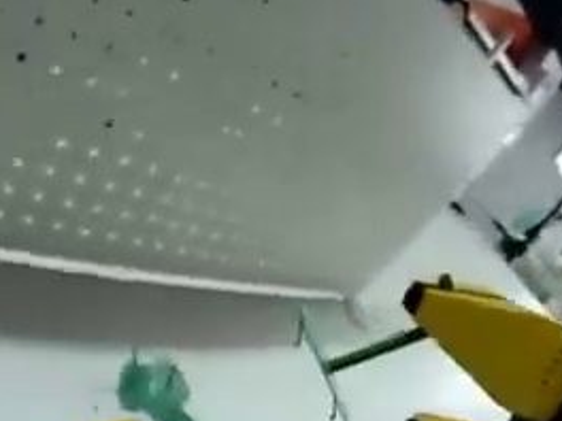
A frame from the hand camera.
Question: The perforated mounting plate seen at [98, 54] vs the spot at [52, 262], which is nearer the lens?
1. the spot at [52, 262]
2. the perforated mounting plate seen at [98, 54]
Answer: 2.

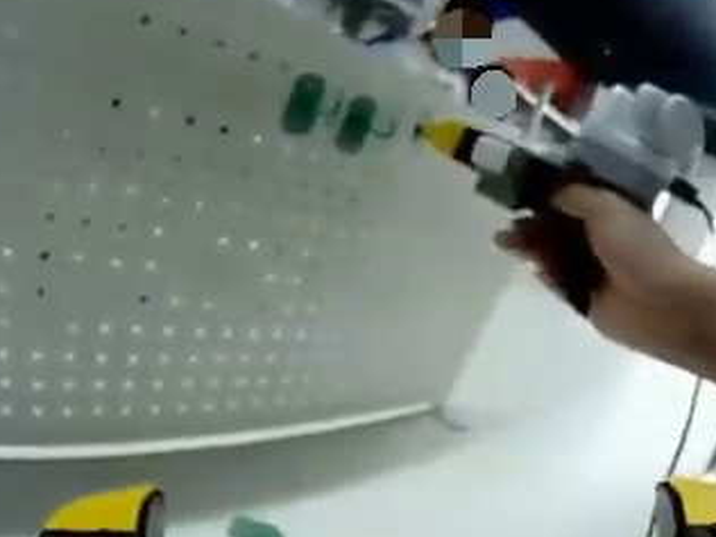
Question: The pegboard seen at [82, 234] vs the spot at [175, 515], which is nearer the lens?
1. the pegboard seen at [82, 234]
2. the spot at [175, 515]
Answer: 1.

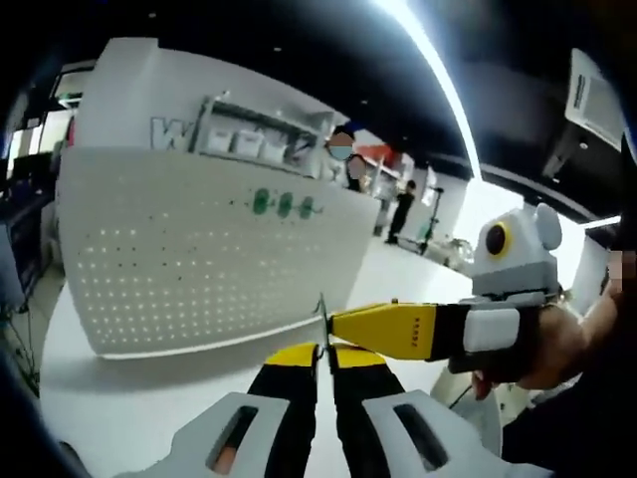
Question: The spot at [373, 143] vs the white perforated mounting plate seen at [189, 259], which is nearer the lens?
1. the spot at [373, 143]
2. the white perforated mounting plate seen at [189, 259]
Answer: 2.

